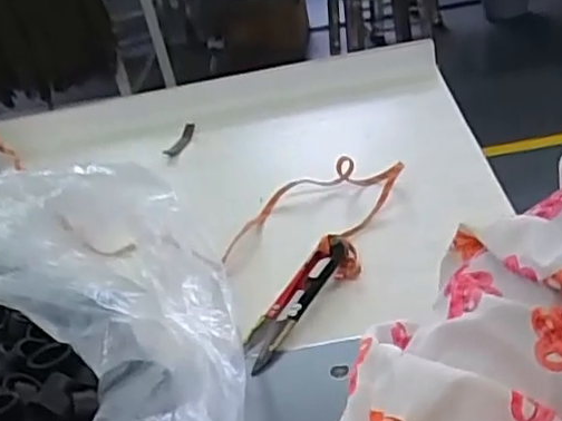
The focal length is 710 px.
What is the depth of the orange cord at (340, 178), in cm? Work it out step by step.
Endpoints: (221, 259), (404, 167)
True size ≈ 13.2 cm
Size in the image = √((404 − 221)² + (259 − 167)²) = 205 px
Depth = focal length × true size / size in the image = 710 × 13.2 / 205 = 45.7 cm
